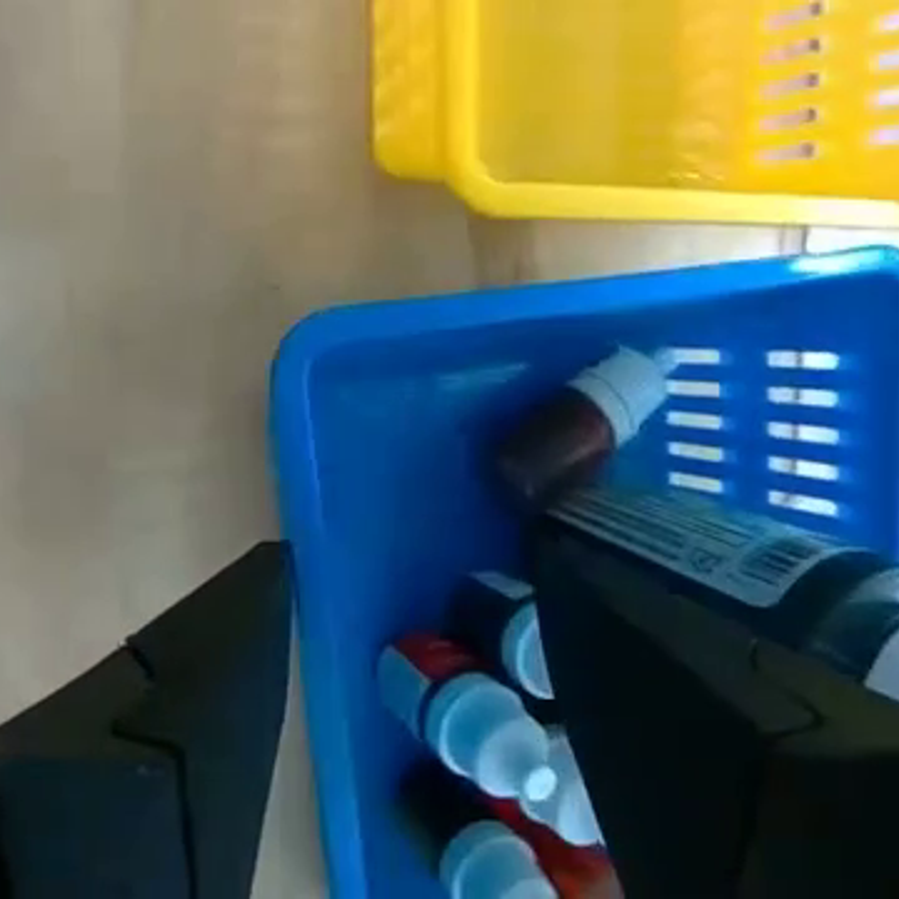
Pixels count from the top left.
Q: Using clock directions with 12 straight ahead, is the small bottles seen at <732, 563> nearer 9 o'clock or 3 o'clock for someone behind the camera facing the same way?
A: 3 o'clock
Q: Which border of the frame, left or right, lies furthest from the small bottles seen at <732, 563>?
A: Left
